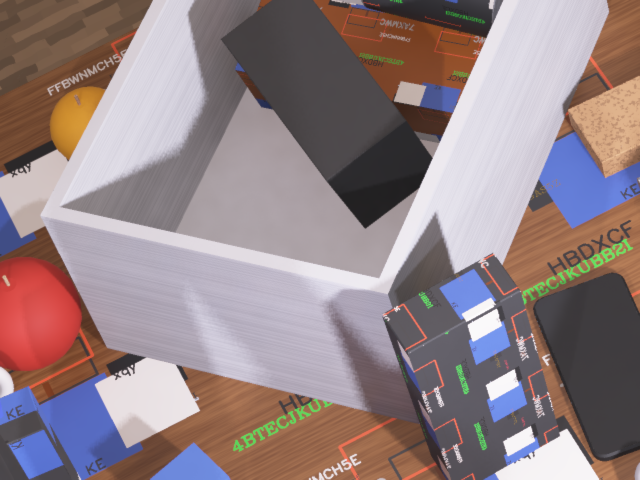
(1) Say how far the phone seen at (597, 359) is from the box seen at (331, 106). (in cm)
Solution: approx. 26 centimeters
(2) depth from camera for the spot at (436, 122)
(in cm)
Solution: approx. 203 centimeters
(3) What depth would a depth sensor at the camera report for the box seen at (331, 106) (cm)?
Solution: approx. 192 centimeters
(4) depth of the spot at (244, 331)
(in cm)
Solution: approx. 192 centimeters
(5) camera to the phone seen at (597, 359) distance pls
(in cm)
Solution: approx. 192 centimeters
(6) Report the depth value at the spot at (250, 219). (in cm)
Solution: approx. 206 centimeters
